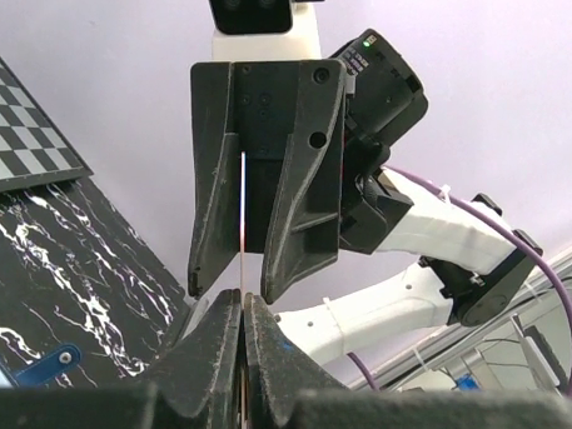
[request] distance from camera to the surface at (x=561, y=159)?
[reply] The distance between the camera and the surface at (x=561, y=159) comes out to 77.6 centimeters.
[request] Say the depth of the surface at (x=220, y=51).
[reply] From where the picture was taken, the surface at (x=220, y=51) is about 27.1 centimeters away.
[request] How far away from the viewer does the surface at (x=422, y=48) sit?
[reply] In camera coordinates, the surface at (x=422, y=48) has a depth of 73.8 centimeters.
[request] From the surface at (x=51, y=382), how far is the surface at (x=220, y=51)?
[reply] The segment joining the surface at (x=51, y=382) and the surface at (x=220, y=51) has a length of 31.7 centimeters.
